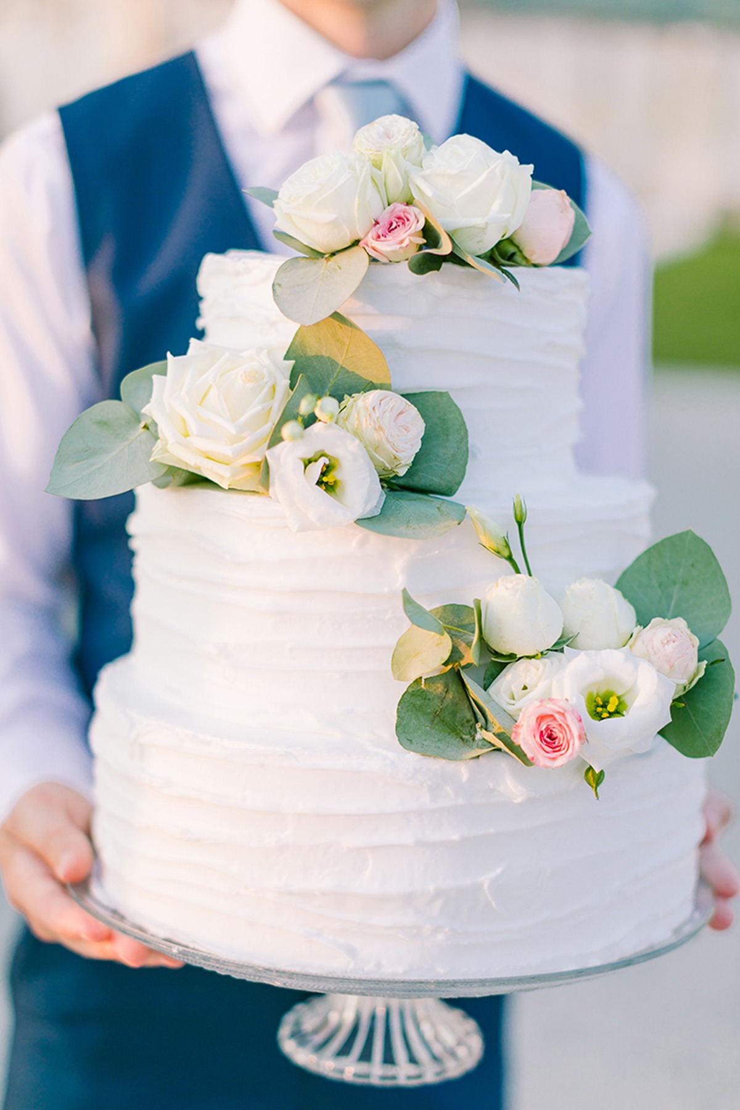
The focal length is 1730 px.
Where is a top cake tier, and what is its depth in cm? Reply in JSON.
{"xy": [447, 351], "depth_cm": 81.7}
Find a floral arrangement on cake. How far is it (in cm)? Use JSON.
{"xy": [281, 433], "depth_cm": 77.3}
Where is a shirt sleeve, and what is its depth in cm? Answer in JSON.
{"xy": [616, 328], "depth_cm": 111.8}
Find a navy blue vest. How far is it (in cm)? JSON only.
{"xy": [166, 244], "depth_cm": 100.4}
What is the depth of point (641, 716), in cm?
76.5
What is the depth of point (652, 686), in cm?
76.9
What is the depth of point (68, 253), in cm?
99.0
